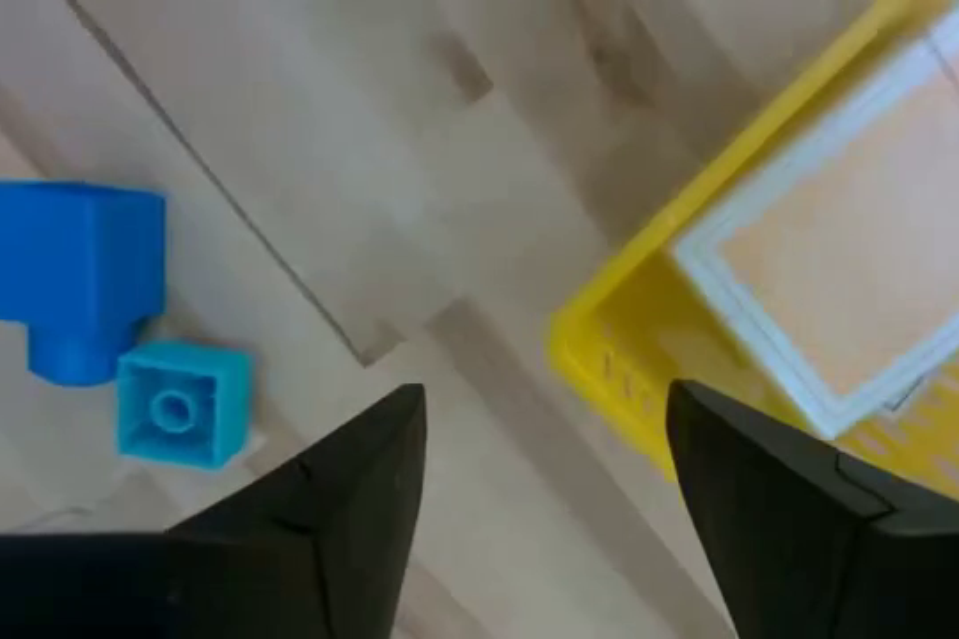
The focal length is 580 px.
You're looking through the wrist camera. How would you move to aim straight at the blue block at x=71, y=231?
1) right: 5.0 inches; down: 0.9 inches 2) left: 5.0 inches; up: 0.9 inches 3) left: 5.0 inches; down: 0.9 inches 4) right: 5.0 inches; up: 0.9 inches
2) left: 5.0 inches; up: 0.9 inches
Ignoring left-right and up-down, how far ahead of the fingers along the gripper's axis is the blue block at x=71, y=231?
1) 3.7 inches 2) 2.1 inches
2) 2.1 inches
